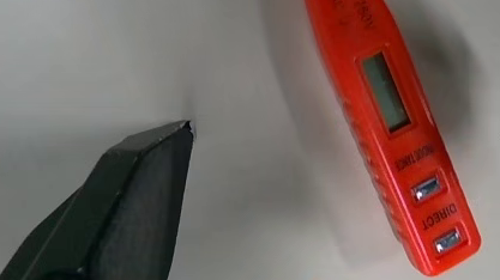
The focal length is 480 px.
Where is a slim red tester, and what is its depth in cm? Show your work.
Position in the image: (375, 83)
Edge pixels: (323, 59), (397, 30)
Span in the image = √((397 − 323)² + (59 − 30)²) = 79 px
Actual span ≈ 1.6 cm
Distance from the camera = focal length × actual span / span in the image = 480 × 1.6 / 79 = 9.7 cm
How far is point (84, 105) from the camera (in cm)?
9.7
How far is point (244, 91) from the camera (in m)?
0.105
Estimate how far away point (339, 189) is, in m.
0.115
